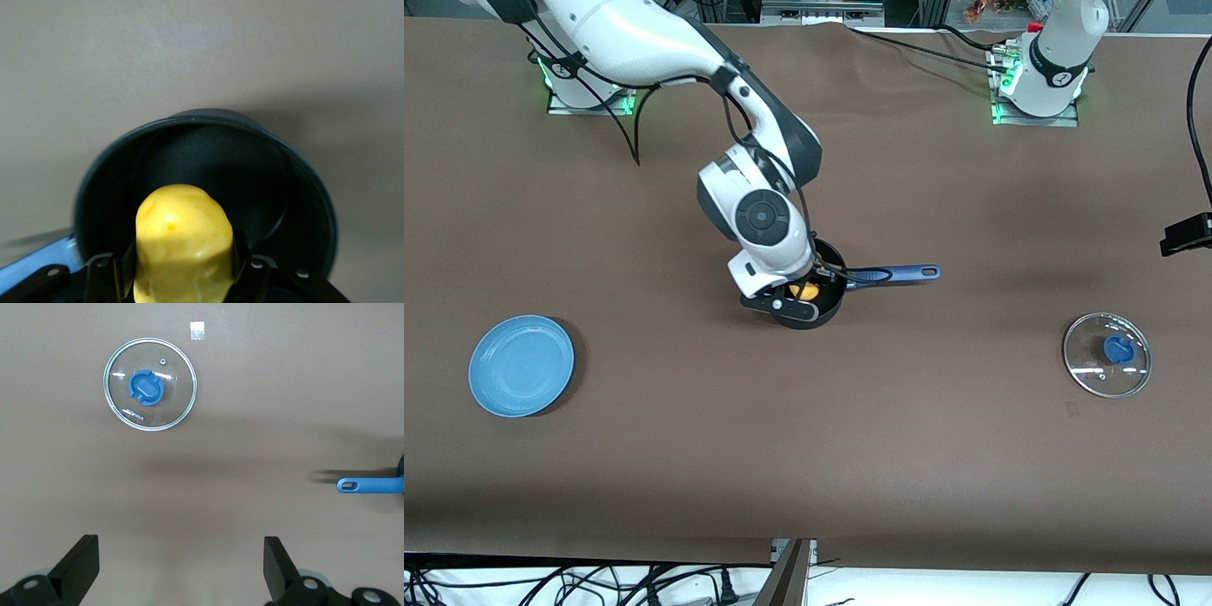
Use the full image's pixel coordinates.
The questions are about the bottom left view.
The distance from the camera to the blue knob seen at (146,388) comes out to 47.7 cm.
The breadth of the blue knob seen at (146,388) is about 6.2 cm.
